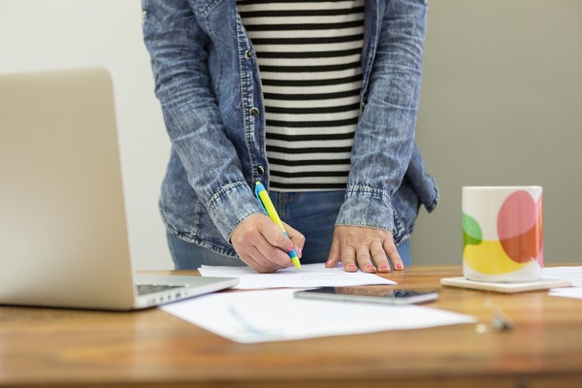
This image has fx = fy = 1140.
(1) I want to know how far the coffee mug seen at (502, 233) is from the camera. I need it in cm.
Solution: 115.5
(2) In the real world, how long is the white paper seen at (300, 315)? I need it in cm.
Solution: 27.2
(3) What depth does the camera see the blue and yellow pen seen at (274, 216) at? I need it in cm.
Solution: 142.3
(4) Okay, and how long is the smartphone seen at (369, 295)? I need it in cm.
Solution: 13.3
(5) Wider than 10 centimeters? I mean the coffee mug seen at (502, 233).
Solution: No.
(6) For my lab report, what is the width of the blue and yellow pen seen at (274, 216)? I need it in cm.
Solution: 1.0
